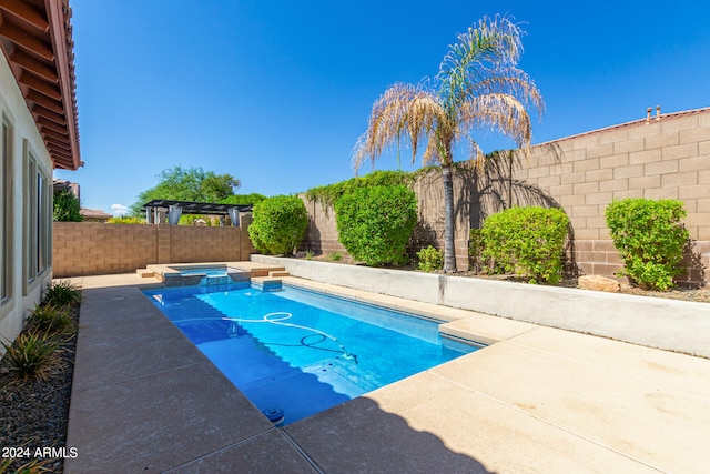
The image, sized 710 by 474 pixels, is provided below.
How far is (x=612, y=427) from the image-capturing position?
2.52 m

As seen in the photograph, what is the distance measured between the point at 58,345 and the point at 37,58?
12.0 ft

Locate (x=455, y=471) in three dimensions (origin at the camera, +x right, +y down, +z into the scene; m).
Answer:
(0.64, 1.49, 1.99)

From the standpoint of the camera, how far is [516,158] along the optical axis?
7480 millimetres

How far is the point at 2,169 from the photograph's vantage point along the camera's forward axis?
3727mm

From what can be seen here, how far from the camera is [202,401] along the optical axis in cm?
279

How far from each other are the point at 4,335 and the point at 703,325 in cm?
858

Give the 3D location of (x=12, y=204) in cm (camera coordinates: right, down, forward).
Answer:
(-440, -41, 402)

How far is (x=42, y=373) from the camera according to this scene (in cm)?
325

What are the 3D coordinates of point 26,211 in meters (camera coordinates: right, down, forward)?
(-5.00, -0.39, 4.76)

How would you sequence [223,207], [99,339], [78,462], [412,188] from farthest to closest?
[223,207] > [412,188] > [99,339] > [78,462]

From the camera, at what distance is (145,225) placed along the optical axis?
42.9 ft

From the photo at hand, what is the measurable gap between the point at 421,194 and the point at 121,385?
836 centimetres

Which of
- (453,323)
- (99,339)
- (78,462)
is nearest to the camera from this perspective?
(78,462)

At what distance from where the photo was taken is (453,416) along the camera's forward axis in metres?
2.67

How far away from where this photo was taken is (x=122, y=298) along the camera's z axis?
750 centimetres

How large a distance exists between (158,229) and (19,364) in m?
11.6

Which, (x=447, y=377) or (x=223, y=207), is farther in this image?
(x=223, y=207)

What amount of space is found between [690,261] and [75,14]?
10174mm

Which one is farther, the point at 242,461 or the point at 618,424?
the point at 618,424

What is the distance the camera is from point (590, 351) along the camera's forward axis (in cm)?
425

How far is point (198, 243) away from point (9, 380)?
1213cm

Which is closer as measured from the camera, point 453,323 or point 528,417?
point 528,417
